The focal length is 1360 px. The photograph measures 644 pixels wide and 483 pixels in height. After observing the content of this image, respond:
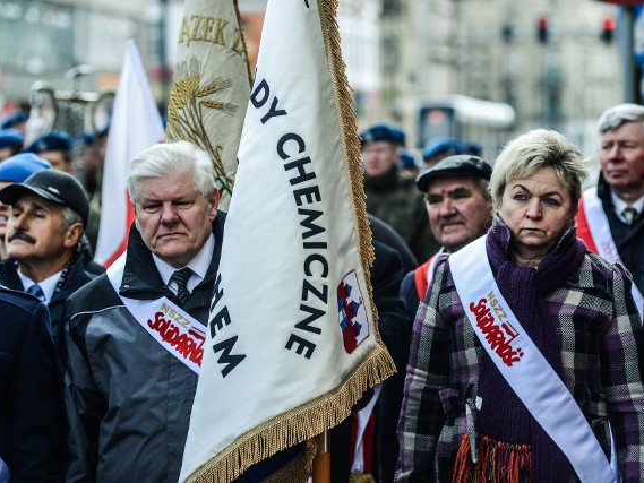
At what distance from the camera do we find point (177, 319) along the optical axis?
177 inches

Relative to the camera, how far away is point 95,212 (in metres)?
9.21

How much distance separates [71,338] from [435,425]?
4.11ft

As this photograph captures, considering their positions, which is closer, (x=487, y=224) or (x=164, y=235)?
(x=164, y=235)

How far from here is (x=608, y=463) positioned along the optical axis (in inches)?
171

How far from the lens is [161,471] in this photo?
4.35 meters

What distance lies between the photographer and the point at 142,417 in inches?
172

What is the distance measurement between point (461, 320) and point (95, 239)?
486 centimetres

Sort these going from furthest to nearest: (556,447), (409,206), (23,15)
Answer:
(23,15)
(409,206)
(556,447)

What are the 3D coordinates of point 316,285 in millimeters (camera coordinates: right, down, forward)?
(-18, 138, 4250)

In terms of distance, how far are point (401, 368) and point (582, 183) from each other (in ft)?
5.91

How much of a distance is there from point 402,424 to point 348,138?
3.25ft

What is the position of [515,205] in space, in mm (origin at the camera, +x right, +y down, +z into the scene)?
(645, -121, 4531)

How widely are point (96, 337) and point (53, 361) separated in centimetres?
27

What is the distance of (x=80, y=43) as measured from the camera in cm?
5334

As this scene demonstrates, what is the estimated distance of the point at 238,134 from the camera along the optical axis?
5.76 m

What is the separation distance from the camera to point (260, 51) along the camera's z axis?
4415 mm

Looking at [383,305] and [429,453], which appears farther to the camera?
[383,305]

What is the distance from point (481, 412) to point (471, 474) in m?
0.21

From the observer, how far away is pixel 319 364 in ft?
13.8

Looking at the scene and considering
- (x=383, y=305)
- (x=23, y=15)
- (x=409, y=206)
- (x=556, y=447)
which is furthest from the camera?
(x=23, y=15)

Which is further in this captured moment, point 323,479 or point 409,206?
point 409,206

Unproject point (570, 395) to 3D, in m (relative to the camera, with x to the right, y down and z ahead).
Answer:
(0.79, 0.49, 4.33)
